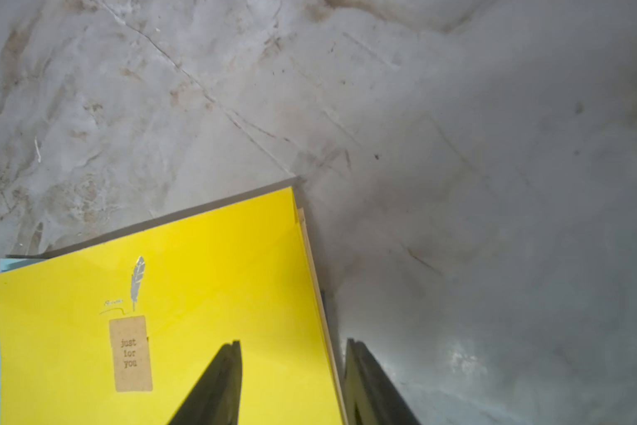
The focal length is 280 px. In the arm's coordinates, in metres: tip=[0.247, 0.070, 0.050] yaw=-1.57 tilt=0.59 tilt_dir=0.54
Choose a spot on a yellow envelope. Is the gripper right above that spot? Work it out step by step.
Yellow envelope: pixel (226, 286)
Spot straight below the gripper: (315, 326)
Gap right in the image ≈ -0.043 m
Gap up in the image ≈ 0.012 m
Image right, in the arm's axes = (cos(yaw), sin(yaw)) = (cos(-1.57), sin(-1.57)) = (0.001, -1.000)
Image up, in the arm's axes = (-sin(yaw), cos(yaw)) = (1.000, 0.001)
Move = gap right × image right + gap up × image up = -0.043 × (0.001, -1.000) + 0.012 × (1.000, 0.001) = (0.012, 0.043) m
Target = tip + move = (0.247, 0.070) + (0.012, 0.043) = (0.259, 0.113) m
Length of the move = √(0.012² + 0.043²) = 0.045 m
Lined up (within 0.02 m)? 0.045 ≥ 0.02, so no
